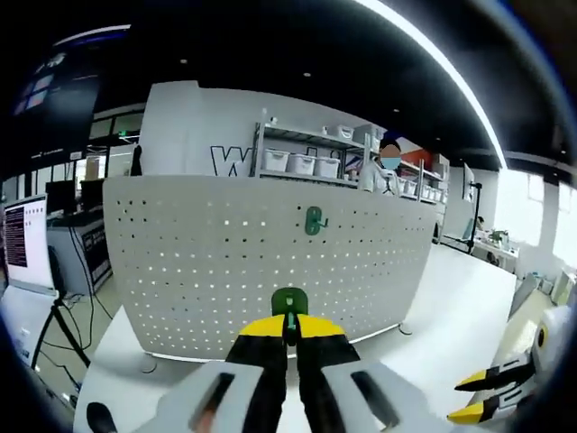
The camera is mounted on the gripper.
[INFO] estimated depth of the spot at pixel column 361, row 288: 36.2 centimeters
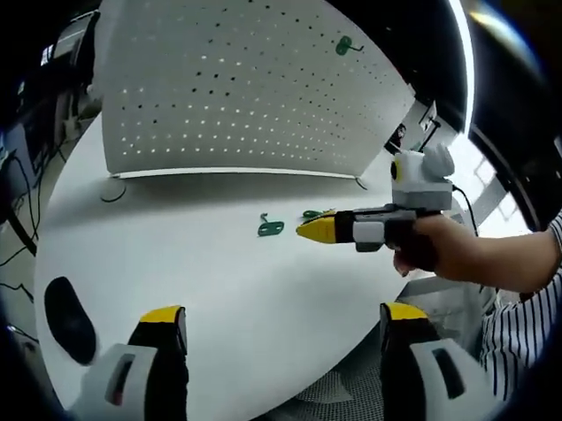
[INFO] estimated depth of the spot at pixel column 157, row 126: 21.4 centimeters
